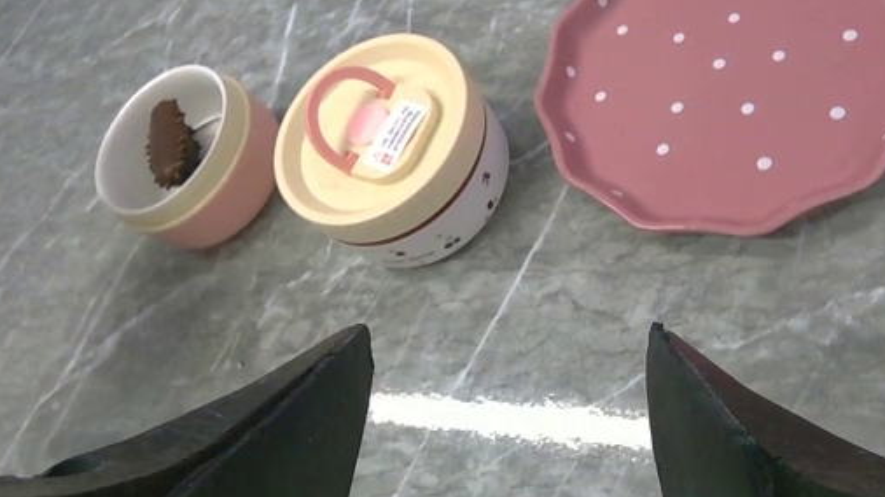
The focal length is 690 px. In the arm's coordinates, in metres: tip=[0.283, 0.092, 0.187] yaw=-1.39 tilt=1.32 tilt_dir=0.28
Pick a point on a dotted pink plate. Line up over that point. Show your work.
Dotted pink plate: pixel (744, 69)
Going straight down, the gripper lands at: (680, 459)
Offset right in the picture ~ 0.052 m
Offset up in the picture ~ 0.189 m
Picture right, in the arm's axes = (cos(yaw), sin(yaw)) = (cos(-1.39), sin(-1.39)) = (0.180, -0.984)
Picture up, in the arm's axes = (-sin(yaw), cos(yaw)) = (0.984, 0.180)
Move = offset right * picture right + offset up * picture up = 0.052 * (0.180, -0.984) + 0.189 * (0.984, 0.180) = (0.195, -0.017) m
Target = tip + move = (0.283, 0.092) + (0.195, -0.017) = (0.478, 0.075) m
Distance to move = sqrt(0.195**2 + (-0.017)**2) = 0.196 m
Lined up before moving (within 0.02 m)? 0.196 >= 0.02, so no
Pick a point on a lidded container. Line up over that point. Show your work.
Lidded container: pixel (392, 149)
Going straight down, the gripper lands at: (680, 459)
Offset right in the picture ~ -0.116 m
Offset up in the picture ~ 0.146 m
Picture right, in the arm's axes = (cos(yaw), sin(yaw)) = (cos(-1.39), sin(-1.39)) = (0.180, -0.984)
Picture up, in the arm's axes = (-sin(yaw), cos(yaw)) = (0.984, 0.180)
Move = offset right * picture right + offset up * picture up = -0.116 * (0.180, -0.984) + 0.146 * (0.984, 0.180) = (0.123, 0.140) m
Target = tip + move = (0.283, 0.092) + (0.123, 0.140) = (0.406, 0.232) m
Distance to move = sqrt(0.123**2 + 0.140**2) = 0.186 m
Lined up before moving (within 0.02 m)? 0.186 >= 0.02, so no
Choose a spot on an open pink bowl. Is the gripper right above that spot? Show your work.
Open pink bowl: pixel (200, 210)
Going straight down, the gripper lands at: (680, 459)
Offset right in the picture ~ -0.270 m
Offset up in the picture ~ 0.155 m
Picture right, in the arm's axes = (cos(yaw), sin(yaw)) = (cos(-1.39), sin(-1.39)) = (0.180, -0.984)
Picture up, in the arm's axes = (-sin(yaw), cos(yaw)) = (0.984, 0.180)
Move = offset right * picture right + offset up * picture up = -0.270 * (0.180, -0.984) + 0.155 * (0.984, 0.180) = (0.104, 0.294) m
Target = tip + move = (0.283, 0.092) + (0.104, 0.294) = (0.387, 0.386) m
Distance to move = sqrt(0.104**2 + 0.294**2) = 0.312 m
Lined up (within 0.02 m)? 0.312 >= 0.02, so no
